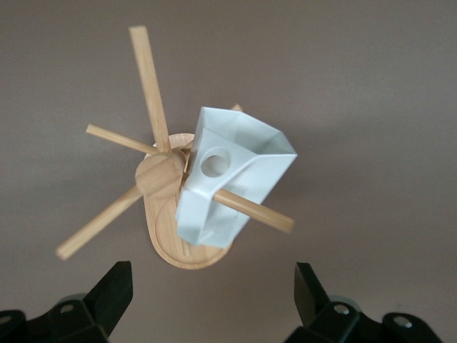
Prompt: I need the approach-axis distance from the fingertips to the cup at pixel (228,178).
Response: 20 mm

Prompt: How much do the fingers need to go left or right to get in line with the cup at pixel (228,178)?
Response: right 9 mm

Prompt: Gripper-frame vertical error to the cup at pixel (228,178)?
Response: up 58 mm

